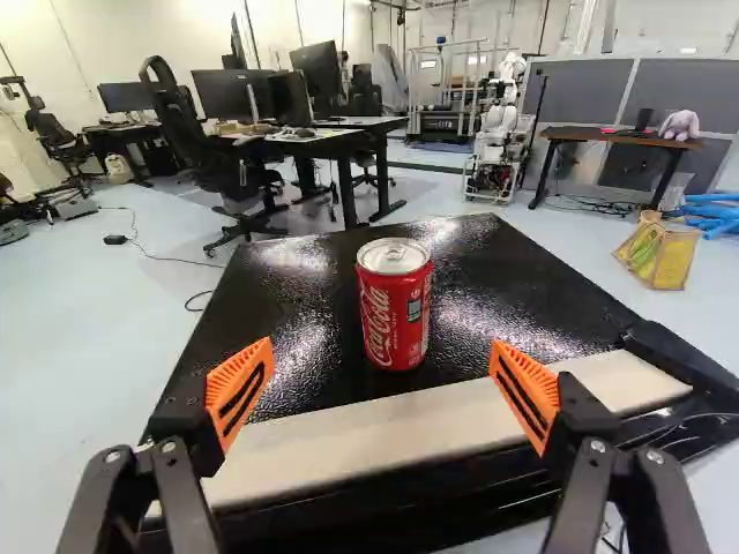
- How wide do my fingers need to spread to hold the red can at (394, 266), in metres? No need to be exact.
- Close to 0.05 m.
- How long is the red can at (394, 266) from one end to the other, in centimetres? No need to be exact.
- Around 11 cm, longest side.
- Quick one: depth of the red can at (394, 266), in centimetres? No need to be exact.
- Approximately 19 cm.
